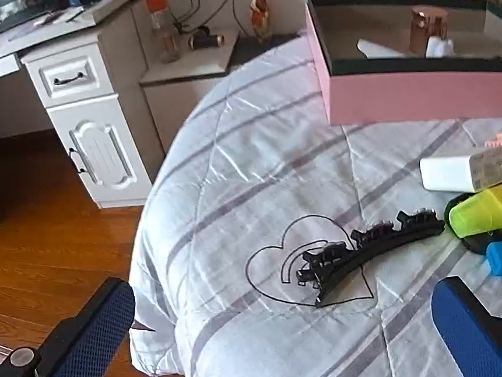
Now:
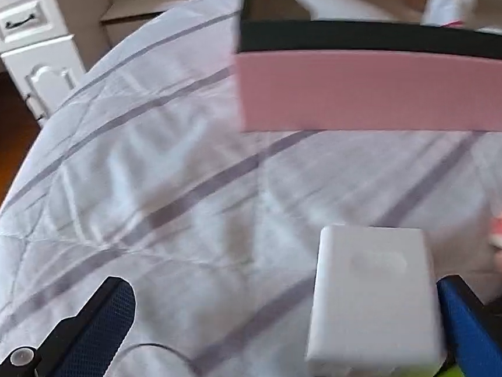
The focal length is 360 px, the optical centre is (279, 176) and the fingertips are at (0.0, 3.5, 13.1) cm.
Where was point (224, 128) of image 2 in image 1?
[319, 123]
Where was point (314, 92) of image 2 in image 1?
[370, 99]
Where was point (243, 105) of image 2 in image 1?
[330, 109]
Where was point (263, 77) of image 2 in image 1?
[344, 92]
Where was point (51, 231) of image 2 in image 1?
[220, 177]
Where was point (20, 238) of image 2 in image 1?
[194, 184]
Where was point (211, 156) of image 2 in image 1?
[317, 135]
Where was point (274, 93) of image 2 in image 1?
[349, 101]
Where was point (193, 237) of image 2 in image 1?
[318, 171]
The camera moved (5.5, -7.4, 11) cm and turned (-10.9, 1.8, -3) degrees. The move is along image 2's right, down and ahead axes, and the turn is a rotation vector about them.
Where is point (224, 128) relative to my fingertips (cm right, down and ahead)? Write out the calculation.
In image 1: (319, 123)
Lens distortion: small
With the camera's turn undone = (319, 123) rotated by (10.9, -1.8, 3) degrees = (314, 52)
Parallax in x = 314 - 224 = 90 px
Pixels from centre = 314 - 279 = 35 px
Depth = (focal length × move right - pixels from centre × move ahead) / parallax = (360 × 5.5 - 35 × 11) / 90 = (1980 - 385) / 90 = 1595 / 90 = 17.7 cm
Right of the camera = (x - centre x) × depth / focal length = (224 - 279) × 17.7 / 360 = -2.7 cm
Down from the camera = (y - centre y) × depth / focal length = (128 - 176) × 17.7 / 360 = -2.4 cm
Offset = (right, down, depth) - fingertips = (-2.7, -2.4, 17.7) - (0.0, 3.5, 13.1) = (-2.7, -5.9, 4.6) cm
If I closed now, would that point be between the fingertips? no
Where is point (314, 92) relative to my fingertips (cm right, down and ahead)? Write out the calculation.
In image 1: (370, 99)
Lens distortion: small
With the camera's turn undone = (370, 99) rotated by (10.9, -1.8, 3) degrees = (369, 29)
Parallax in y = 29 - 92 = -63 px
Pixels from centre = 29 - 176 = -147 px
Depth = (focal length × move down - pixels from centre × move ahead) / parallax = (360 × (-7.4) - (-147) × 11) / (-63) = (-2664 - (-1617)) / (-63) = -1047 / (-63) = 16.6 cm
Right of the camera = (x - centre x) × depth / focal length = (314 - 279) × 16.6 / 360 = 1.6 cm
Down from the camera = (y - centre y) × depth / focal length = (92 - 176) × 16.6 / 360 = -3.9 cm
Offset = (right, down, depth) - fingertips = (1.6, -3.9, 16.6) - (0.0, 3.5, 13.1) = (1.6, -7.4, 3.5) cm
If I closed now, would that point be between the fingertips? no
